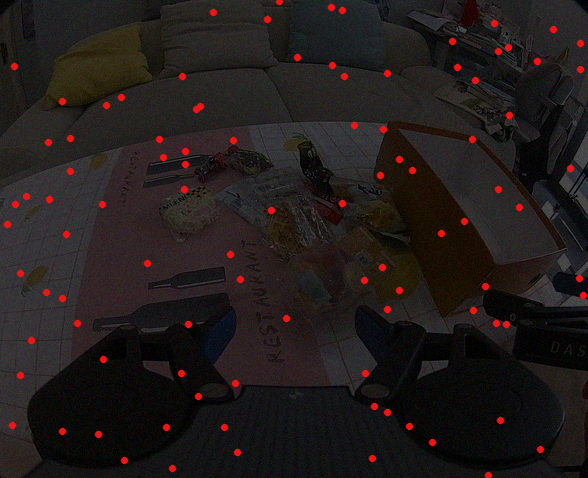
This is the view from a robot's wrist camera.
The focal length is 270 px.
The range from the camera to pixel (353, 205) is 0.374 m.
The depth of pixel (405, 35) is 1.059 m.
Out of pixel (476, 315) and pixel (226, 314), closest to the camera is pixel (226, 314).
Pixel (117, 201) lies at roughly 0.390 m from the camera.
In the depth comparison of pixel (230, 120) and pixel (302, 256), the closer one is pixel (302, 256).
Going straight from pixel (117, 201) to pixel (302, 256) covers 0.337 m.
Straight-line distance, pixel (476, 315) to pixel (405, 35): 1.470 m.
